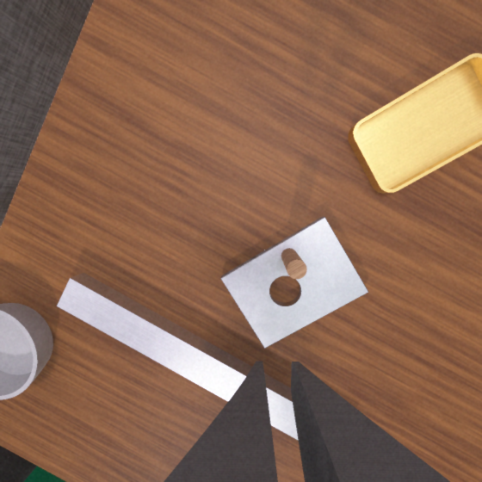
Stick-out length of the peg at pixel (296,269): 4.2 centimeters
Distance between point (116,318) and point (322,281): 15.3 centimeters
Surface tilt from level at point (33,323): 76 degrees
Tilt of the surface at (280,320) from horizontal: 0 degrees
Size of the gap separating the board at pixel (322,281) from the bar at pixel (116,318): 2.2 centimeters
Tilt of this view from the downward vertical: 8 degrees
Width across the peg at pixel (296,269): 1.1 centimeters
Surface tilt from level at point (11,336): 0 degrees
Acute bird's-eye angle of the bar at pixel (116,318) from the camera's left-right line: 29 degrees
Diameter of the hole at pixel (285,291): 2.3 centimeters
